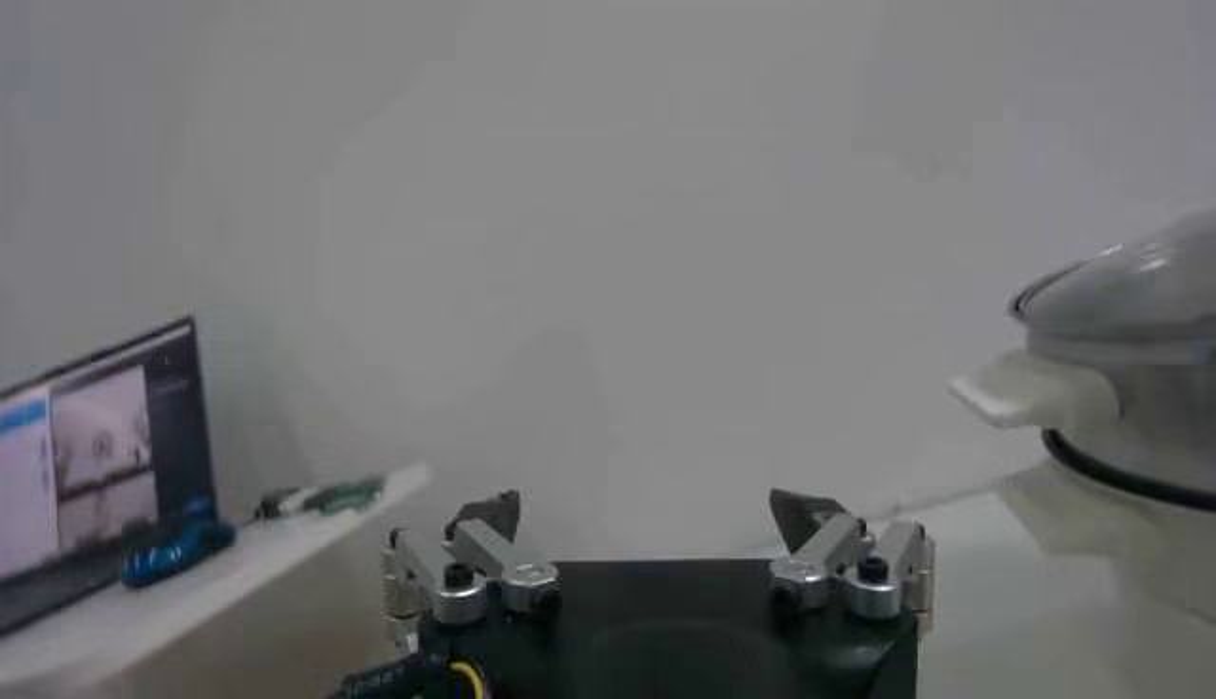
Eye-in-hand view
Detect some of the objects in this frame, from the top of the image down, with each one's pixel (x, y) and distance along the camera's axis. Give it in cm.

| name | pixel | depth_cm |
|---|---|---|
| white rice cooker | [1114, 367] | 24.6 |
| black laptop | [103, 453] | 71.8 |
| blue computer mouse | [196, 540] | 49.0 |

